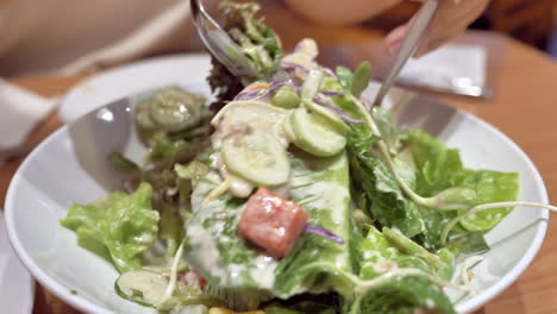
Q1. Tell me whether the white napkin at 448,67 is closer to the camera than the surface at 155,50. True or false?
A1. true

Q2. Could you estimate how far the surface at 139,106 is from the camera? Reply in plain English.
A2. The surface at 139,106 has a depth from the camera of 39.4 centimetres.

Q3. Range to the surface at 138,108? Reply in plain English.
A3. The z-distance from the camera to the surface at 138,108 is 39.3 centimetres.

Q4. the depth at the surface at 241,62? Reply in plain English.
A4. The surface at 241,62 sits 33.0 centimetres from the camera.

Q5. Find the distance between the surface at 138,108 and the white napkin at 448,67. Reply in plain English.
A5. The real-world distance between the surface at 138,108 and the white napkin at 448,67 is approximately 25.7 centimetres.

